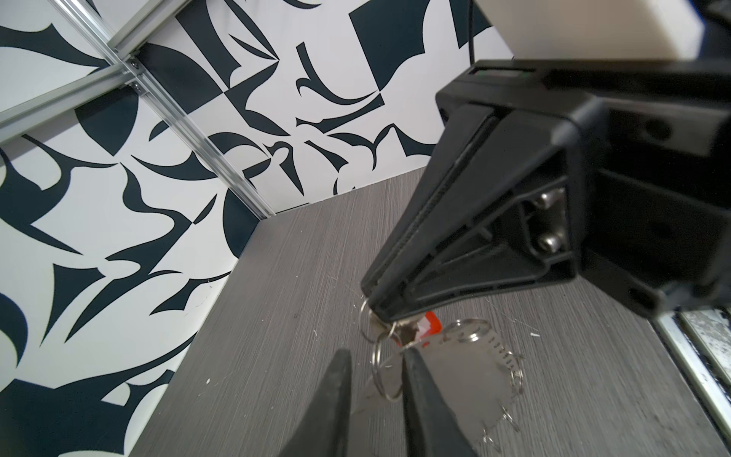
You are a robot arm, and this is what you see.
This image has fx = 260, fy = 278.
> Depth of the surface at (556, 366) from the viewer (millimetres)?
About 249 mm.
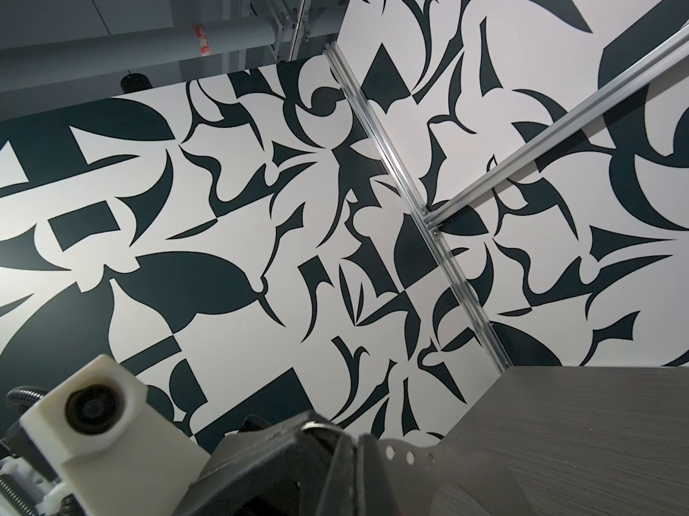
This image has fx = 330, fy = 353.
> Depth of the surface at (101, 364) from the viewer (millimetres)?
About 152 mm.
